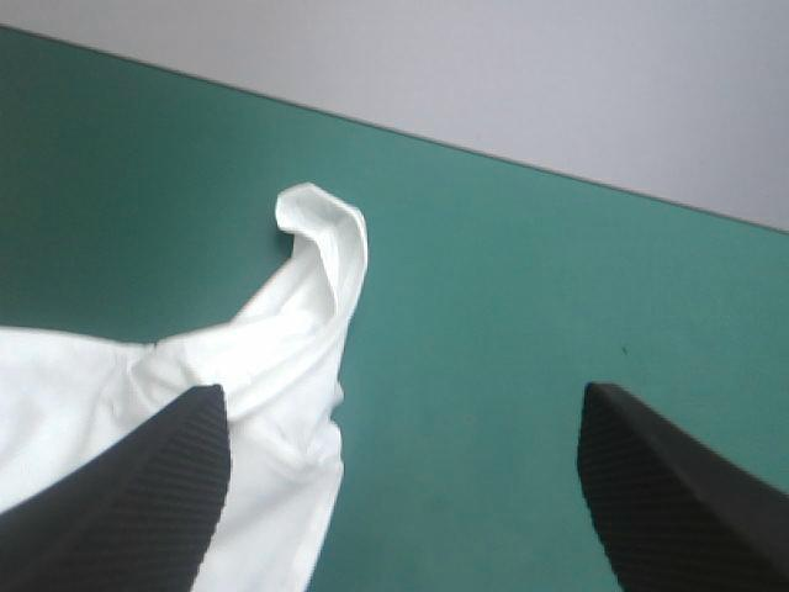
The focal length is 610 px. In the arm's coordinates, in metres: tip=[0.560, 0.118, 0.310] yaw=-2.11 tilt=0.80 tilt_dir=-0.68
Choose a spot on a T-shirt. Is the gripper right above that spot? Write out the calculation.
T-shirt: pixel (310, 310)
Where the gripper would land: (332, 497)
Gap right in the picture: about -0.020 m
Gap up in the picture: about 0.093 m
Picture right, in the arm's axes = (cos(yaw), sin(yaw)) = (cos(-2.11), sin(-2.11)) = (-0.513, -0.858)
Picture up, in the arm's axes = (-sin(yaw), cos(yaw)) = (0.858, -0.513)
Move = gap right * picture right + gap up * picture up = -0.020 * (-0.513, -0.858) + 0.093 * (0.858, -0.513) = (0.090, -0.031) m
Target = tip + move = (0.560, 0.118) + (0.090, -0.031) = (0.650, 0.087) m
Distance to move = sqrt(0.090^2 + (-0.031)^2) = 0.095 m
Lined up (within 0.02 m)? 0.095 >= 0.02, so no
